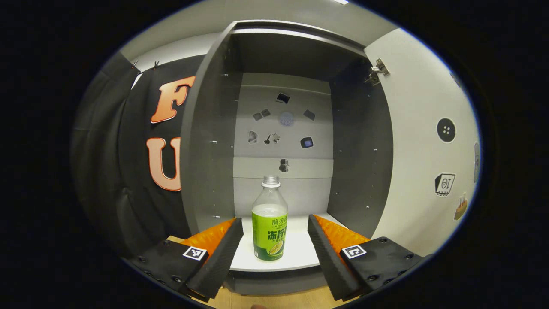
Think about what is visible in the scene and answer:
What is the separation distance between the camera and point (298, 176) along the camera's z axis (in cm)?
45.2

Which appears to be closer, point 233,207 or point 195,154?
point 195,154

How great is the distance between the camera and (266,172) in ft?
1.44

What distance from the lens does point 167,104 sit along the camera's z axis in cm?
55.8

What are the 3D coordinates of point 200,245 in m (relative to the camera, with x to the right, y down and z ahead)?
(-0.060, 0.083, 0.078)

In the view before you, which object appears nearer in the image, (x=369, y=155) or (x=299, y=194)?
(x=369, y=155)

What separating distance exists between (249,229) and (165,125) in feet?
2.30

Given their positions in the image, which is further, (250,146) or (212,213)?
(250,146)

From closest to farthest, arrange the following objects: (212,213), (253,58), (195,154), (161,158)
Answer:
(195,154), (212,213), (253,58), (161,158)

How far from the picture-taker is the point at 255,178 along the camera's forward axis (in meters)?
0.44

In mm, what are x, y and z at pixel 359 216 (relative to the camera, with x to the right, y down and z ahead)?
(244, 193, 298)

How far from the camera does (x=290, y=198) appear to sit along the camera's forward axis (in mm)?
452

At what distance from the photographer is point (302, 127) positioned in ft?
1.56

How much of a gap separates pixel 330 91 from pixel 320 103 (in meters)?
0.09

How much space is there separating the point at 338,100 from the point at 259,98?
30.0 centimetres

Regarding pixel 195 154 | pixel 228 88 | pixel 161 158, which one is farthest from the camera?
pixel 161 158

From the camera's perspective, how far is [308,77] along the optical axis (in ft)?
1.58

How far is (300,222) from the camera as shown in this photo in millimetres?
415

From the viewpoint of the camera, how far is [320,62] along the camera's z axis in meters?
0.37

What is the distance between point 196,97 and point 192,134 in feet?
0.20

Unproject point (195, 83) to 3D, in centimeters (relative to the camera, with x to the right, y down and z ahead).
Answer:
(-11.2, -12.0, 14.9)

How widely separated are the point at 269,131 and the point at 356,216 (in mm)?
422

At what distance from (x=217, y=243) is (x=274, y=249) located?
0.567ft
